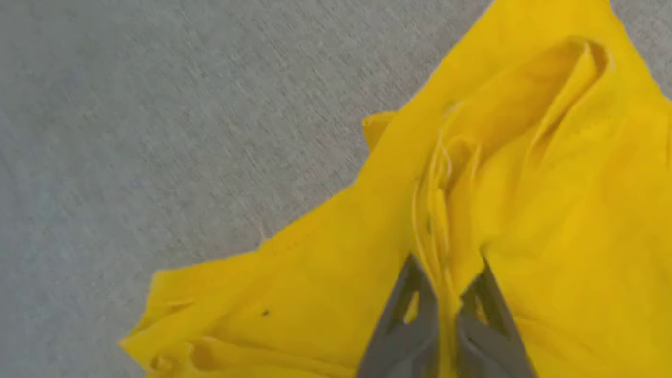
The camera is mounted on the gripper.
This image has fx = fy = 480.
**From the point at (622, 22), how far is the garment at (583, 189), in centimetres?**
Around 7 cm, point to point.

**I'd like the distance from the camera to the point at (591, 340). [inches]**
Somewhere near 5 in.

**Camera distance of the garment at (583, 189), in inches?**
The depth is 5 in.

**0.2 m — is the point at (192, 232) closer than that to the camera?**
yes

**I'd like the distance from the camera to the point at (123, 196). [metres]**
It's roughly 0.17 m from the lens.

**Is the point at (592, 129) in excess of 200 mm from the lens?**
no

